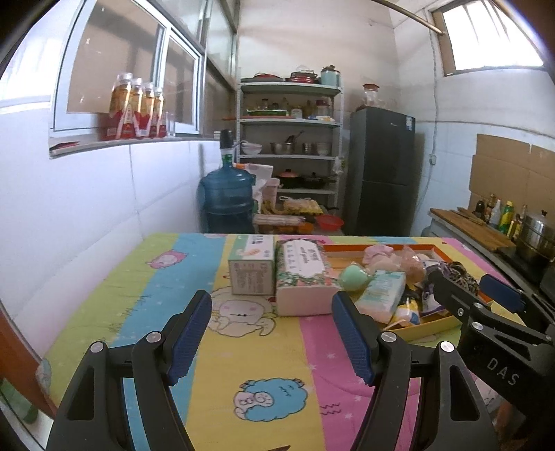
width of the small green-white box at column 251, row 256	2.5 in
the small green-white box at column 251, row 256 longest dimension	3.9 in
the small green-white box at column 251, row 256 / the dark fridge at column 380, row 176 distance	74.5 in
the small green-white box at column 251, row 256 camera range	11.9 in
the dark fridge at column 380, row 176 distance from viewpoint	69.7 in
